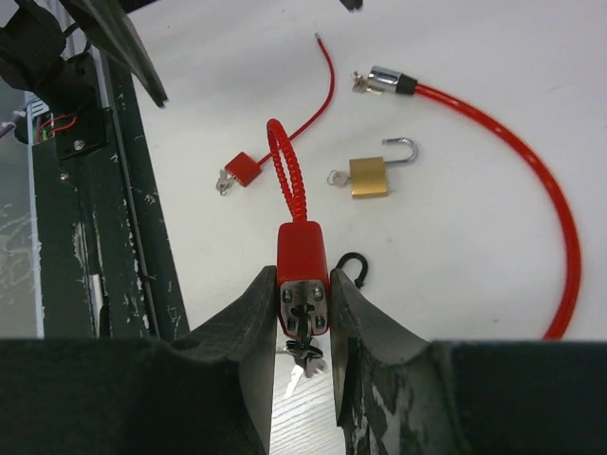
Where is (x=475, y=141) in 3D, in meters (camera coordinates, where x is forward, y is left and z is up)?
(0.437, -0.200, 0.107)

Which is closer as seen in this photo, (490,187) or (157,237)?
(490,187)

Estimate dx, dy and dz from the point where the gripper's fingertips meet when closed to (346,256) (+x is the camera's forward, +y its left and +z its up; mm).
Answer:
(251, -43, -8)

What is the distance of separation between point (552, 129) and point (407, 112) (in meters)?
0.168

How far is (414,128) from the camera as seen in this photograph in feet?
1.496

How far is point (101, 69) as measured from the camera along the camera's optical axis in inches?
23.00

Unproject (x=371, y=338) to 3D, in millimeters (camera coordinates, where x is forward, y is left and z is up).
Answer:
(79, -14, -23)

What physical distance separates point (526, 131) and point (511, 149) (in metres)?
0.032

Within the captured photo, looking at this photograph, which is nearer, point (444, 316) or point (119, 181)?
point (444, 316)

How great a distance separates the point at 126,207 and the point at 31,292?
5.82 inches

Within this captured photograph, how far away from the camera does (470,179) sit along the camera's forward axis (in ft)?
1.377

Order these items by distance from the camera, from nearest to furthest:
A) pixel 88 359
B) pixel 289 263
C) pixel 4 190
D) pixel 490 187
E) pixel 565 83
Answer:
pixel 88 359, pixel 289 263, pixel 490 187, pixel 565 83, pixel 4 190

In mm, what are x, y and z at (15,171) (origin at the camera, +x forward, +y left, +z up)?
(521, 413, 86)

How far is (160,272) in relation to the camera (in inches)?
17.65

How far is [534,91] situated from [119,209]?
0.539m

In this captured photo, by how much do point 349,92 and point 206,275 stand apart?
0.299 metres

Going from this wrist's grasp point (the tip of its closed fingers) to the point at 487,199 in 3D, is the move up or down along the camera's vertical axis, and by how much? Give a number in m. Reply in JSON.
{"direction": "up", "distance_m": 0.054}

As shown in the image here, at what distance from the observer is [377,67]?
473 millimetres

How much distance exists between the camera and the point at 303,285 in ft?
0.407

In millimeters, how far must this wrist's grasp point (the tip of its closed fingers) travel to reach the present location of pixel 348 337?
65

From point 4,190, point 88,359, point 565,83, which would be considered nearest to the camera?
point 88,359

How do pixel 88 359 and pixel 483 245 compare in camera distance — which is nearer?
pixel 88 359

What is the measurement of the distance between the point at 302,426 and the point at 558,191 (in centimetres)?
35.5

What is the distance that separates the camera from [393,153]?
44.7 cm

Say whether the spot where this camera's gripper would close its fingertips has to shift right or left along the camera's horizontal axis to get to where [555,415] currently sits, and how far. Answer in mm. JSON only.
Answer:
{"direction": "right", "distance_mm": 21}

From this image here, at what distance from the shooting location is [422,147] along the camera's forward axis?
1.458 ft

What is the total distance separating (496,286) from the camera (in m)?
0.371
